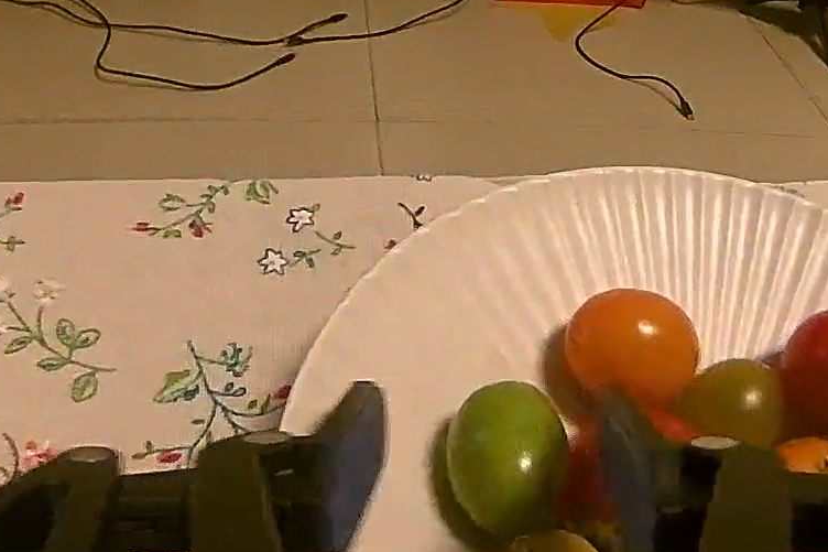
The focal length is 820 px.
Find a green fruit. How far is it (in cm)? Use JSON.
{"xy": [508, 455], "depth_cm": 16.9}
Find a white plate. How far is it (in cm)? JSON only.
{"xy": [693, 235], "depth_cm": 23.9}
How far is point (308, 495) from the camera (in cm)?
9.9
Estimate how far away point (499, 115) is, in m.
0.925
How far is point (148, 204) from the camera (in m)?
0.252
